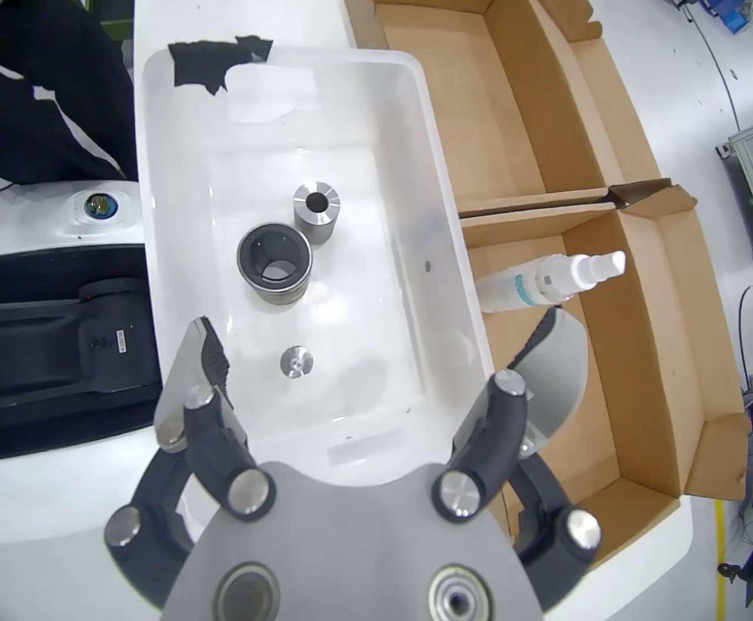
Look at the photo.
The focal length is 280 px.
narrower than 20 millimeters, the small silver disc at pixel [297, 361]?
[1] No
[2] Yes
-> [1]
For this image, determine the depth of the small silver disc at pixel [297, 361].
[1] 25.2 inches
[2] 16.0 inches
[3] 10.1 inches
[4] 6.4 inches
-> [3]
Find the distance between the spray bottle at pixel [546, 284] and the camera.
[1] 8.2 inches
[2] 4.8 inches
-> [1]
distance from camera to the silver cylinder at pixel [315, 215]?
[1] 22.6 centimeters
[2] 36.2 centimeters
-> [1]
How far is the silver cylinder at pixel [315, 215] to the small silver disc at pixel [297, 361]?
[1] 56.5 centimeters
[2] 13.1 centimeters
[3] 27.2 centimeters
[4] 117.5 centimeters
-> [2]
